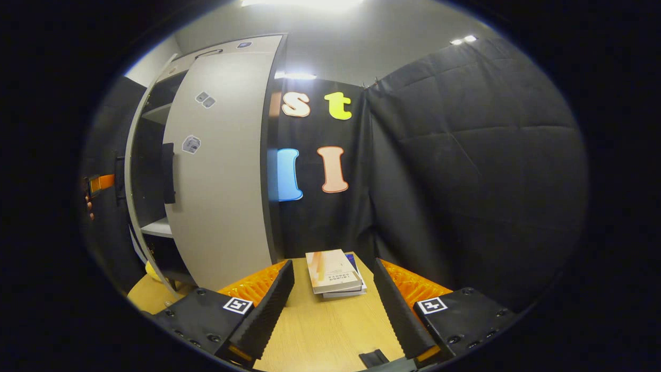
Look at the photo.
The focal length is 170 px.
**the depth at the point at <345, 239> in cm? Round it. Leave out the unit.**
106

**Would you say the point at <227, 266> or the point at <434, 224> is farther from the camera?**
point at <434, 224>

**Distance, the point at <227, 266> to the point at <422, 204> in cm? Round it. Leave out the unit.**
87

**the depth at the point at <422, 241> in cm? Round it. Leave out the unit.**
75

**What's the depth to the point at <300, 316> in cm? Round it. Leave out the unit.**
40

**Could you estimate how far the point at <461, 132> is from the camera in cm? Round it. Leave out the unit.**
53

